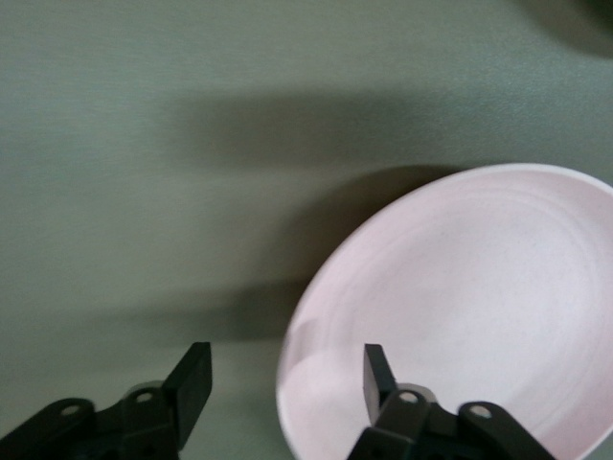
[request] What distance separates the pink plate at (459, 296) from the camera?
[reply] Roughly 7.7 inches
[request] Could you estimate how far the surface at (153, 255) is from the camera?
[reply] Roughly 6.6 inches
[request] Which is further off, the surface at (231, 287) or the surface at (255, 36)?
[reply] The surface at (231, 287)
[request] Which is nearer to us in this shot, the surface at (213, 328) or the surface at (30, 57)?
[reply] The surface at (30, 57)
[request] What's the range from the camera to the surface at (49, 365)?
[reply] Roughly 7.0 inches
